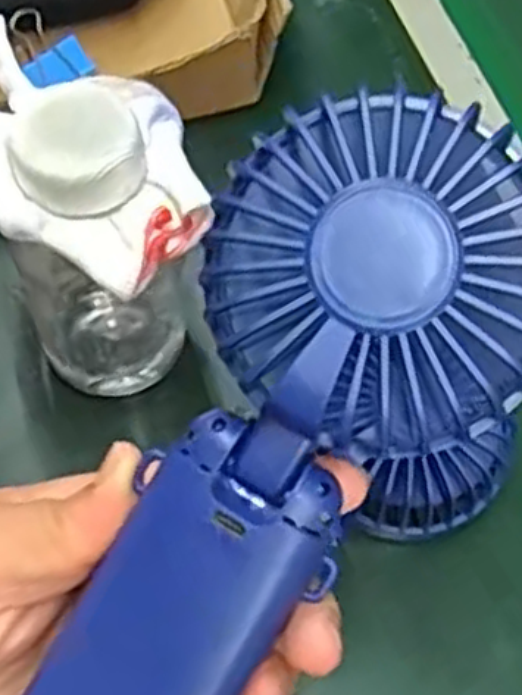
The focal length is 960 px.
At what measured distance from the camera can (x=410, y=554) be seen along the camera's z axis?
38.7 cm

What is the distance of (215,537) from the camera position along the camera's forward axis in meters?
0.220

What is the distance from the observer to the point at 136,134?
0.310 metres

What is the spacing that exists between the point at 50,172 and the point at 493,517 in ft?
0.742

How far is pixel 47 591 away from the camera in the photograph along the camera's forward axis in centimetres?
23.5

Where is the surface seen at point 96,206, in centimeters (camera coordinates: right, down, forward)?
(-5.4, -4.7, 31.6)

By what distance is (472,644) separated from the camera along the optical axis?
0.376m

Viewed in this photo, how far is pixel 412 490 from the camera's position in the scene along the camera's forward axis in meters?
0.373

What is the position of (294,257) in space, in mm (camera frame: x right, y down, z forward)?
(8, -20, 214)

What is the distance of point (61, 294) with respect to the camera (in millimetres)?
434

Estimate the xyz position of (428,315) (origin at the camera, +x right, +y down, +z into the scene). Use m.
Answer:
(0.036, -0.007, 0.208)

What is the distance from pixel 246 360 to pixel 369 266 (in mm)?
35

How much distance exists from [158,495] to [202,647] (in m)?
0.035

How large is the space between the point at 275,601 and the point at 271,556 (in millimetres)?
12

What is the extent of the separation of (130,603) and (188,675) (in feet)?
0.068

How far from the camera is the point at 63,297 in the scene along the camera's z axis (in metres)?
0.433

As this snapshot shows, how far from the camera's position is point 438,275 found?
20.8 cm
